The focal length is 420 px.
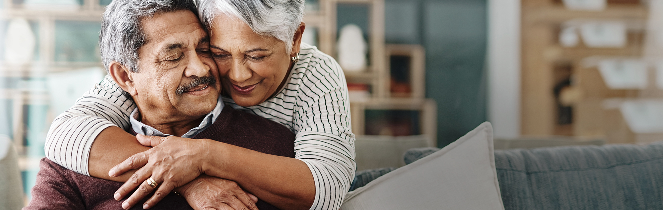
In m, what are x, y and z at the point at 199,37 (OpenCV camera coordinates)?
(-0.31, -0.16, 0.98)

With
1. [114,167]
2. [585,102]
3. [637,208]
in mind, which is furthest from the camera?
[585,102]

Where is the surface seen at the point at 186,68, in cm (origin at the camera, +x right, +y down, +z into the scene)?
(-34, -8, 98)

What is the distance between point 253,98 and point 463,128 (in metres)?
3.64

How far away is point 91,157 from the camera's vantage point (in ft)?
2.97

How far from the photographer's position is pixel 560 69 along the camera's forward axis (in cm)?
421

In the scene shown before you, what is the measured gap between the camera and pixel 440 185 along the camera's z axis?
1.08 metres

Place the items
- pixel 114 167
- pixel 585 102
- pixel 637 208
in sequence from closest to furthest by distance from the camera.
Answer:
pixel 114 167, pixel 637 208, pixel 585 102

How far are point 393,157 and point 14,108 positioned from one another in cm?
327

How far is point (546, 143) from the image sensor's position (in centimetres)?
199

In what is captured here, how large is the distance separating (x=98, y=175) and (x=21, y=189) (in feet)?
1.43

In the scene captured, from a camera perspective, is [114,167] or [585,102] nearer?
[114,167]

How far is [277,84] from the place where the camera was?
1.09 metres

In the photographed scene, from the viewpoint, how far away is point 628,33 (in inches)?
161

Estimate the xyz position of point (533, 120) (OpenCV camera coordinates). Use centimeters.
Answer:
(205, 16, 426)

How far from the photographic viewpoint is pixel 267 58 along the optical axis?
1.02 metres

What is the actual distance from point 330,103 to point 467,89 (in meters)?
3.54

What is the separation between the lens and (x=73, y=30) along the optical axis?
11.8 ft

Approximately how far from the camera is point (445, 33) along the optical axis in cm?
427

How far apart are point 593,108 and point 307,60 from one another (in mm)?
3862

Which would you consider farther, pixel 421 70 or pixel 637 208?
pixel 421 70

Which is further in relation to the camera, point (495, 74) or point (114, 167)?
point (495, 74)

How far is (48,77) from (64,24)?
0.47 meters
